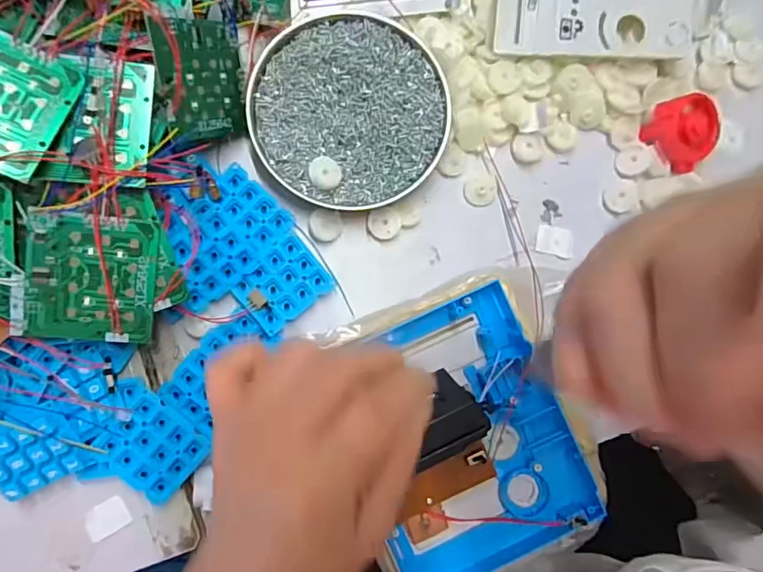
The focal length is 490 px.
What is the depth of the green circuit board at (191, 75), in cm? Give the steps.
Edges: (191, 19), (207, 144)
Real size ≈ 8.0 cm
Apparent size = √((207 - 191)² + (144 - 19)²) = 126 px
Distance = focal length × real size / apparent size = 490 × 8.0 / 126 = 31.1 cm
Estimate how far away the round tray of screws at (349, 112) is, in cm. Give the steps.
Edges: (245, 114), (452, 116)
Real size ≈ 14.5 cm
Apparent size = √((452 - 245)² + (116 - 114)²) = 207 px
Distance = focal length × real size / apparent size = 490 × 14.5 / 207 = 34.3 cm
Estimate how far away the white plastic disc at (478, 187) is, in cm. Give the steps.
Edges: (480, 171), (480, 207)
Real size ≈ 2.6 cm
Apparent size = 207 - 171 = 36 px
Distance = focal length × real size / apparent size = 490 × 2.6 / 36 = 35.4 cm
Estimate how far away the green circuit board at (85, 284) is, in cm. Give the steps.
Edges: (14, 291), (155, 291)
Real size ≈ 8.0 cm
Apparent size = 155 - 14 = 141 px
Distance = focal length × real size / apparent size = 490 × 8.0 / 141 = 27.8 cm
